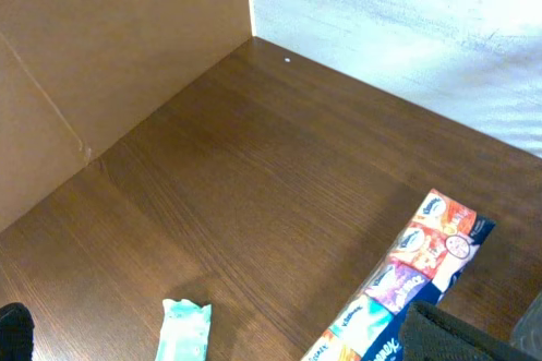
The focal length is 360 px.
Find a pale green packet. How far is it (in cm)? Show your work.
Position in the image: (180, 359)
Edges: (160, 344), (206, 353)
Span in the image = sqrt((206 - 160)^2 + (353 - 344)^2) = 47 px
Real span: about 5.3 cm
Depth = focal length * real span / span in the image = 360 * 5.3 / 47 = 40.6 cm
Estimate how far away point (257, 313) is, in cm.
43.2
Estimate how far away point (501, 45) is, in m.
0.430
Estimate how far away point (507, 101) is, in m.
0.469
